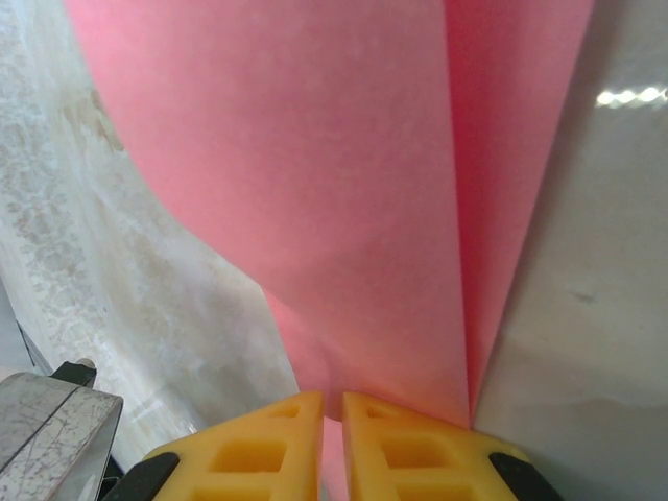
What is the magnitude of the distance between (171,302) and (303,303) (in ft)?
0.252

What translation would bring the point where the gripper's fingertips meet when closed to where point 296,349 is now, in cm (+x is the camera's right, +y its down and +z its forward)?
(-0.9, -1.3, 0.3)

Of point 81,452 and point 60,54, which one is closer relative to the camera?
point 81,452

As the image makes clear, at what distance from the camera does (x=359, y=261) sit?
72 millimetres

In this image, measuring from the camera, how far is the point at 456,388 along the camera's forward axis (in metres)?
0.069

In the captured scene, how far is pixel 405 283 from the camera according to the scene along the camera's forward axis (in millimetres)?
68

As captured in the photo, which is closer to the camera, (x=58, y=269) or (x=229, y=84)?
(x=229, y=84)

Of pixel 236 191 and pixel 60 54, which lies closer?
pixel 236 191

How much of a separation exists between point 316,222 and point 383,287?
0.056ft

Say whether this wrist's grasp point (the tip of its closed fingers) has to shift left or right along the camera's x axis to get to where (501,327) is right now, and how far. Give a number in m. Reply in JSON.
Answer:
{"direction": "right", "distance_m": 0.024}

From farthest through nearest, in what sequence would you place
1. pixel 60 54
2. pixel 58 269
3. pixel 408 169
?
pixel 58 269, pixel 60 54, pixel 408 169

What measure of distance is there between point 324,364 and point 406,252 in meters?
0.038

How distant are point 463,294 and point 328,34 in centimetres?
4.3

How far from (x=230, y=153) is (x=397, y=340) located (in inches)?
1.99

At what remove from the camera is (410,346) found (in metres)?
0.072

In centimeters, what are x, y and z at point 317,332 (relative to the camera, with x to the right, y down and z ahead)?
(-0.4, 1.7, 8.8)

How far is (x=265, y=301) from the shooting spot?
0.102 metres

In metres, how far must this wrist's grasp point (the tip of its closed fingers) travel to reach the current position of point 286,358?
0.019

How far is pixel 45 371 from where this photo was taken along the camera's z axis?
0.491 metres

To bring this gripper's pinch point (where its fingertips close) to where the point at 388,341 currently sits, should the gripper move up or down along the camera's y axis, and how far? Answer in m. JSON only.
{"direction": "up", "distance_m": 0.020}

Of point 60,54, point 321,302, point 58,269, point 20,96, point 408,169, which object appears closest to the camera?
point 408,169

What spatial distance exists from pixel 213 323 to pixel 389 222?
0.081 m

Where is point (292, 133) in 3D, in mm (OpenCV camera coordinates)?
(-7, -21, 70)

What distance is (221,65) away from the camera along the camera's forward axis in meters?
0.076

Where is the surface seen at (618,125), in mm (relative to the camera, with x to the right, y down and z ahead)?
(31, -14, 44)

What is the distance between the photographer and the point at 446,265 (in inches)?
2.43

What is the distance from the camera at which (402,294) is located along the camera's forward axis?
0.226ft
